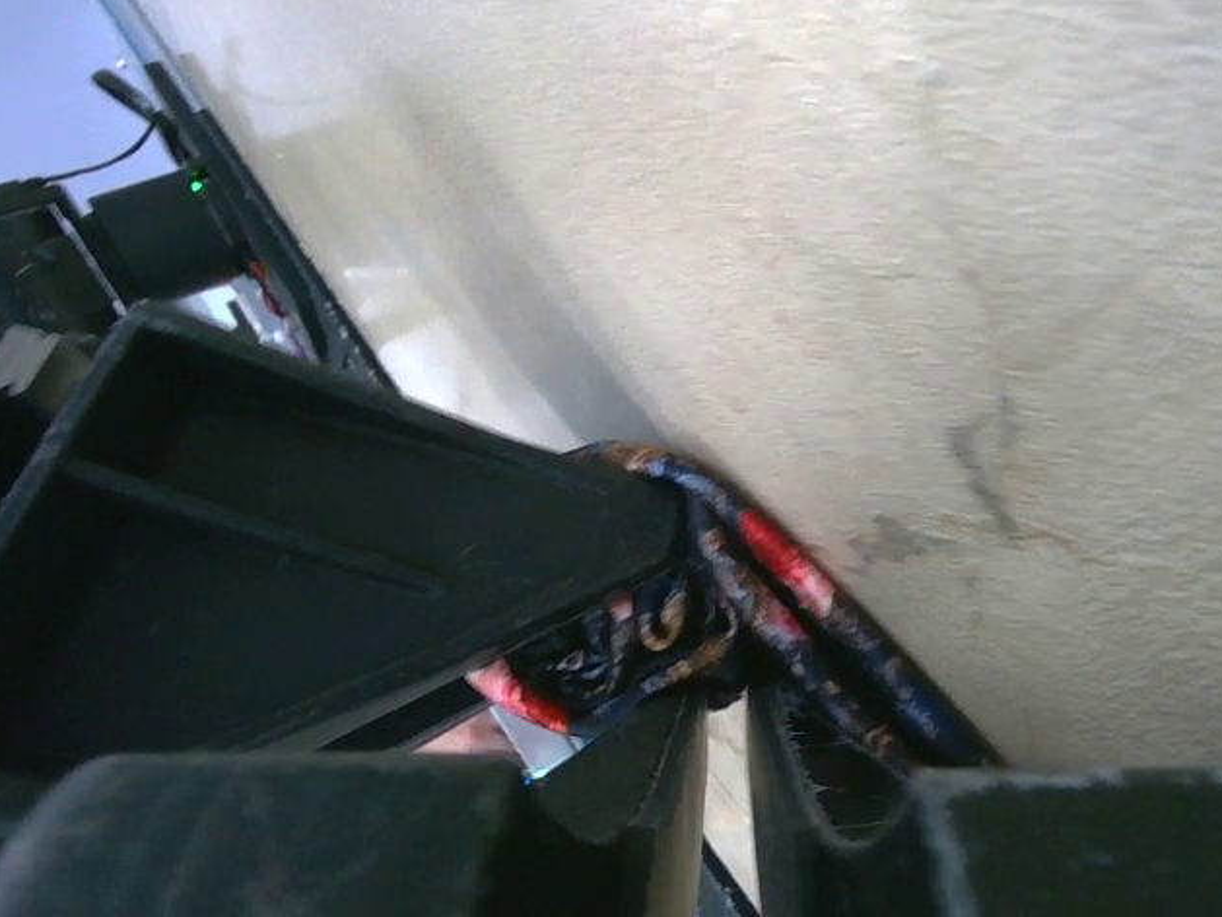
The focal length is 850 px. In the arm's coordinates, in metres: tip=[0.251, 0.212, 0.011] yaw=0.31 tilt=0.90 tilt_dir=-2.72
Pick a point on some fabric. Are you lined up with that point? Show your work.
Fabric: pixel (741, 616)
Spot straight below the gripper: (761, 640)
Gap right in the image ≈ 0.006 m, after correcting for the viewing angle (in raw pixels, the point is left of the landing spot)
Gap up in the image ≈ 0.024 m
Image right, in the arm's axes = (cos(yaw), sin(yaw)) = (cos(0.31), sin(0.31)) = (0.952, 0.305)
Image up, in the arm's axes = (-sin(yaw), cos(yaw)) = (-0.305, 0.952)
Move = gap right × image right + gap up × image up = 0.006 × (0.952, 0.305) + 0.024 × (-0.305, 0.952) = (-0.002, 0.025) m
New position = tip + move = (0.251, 0.212) + (-0.002, 0.025) = (0.249, 0.237) m
Distance to move = √((-0.002)² + 0.025²) = 0.025 m
Lined up (within 0.02 m)? 0.025 ≥ 0.02, so no
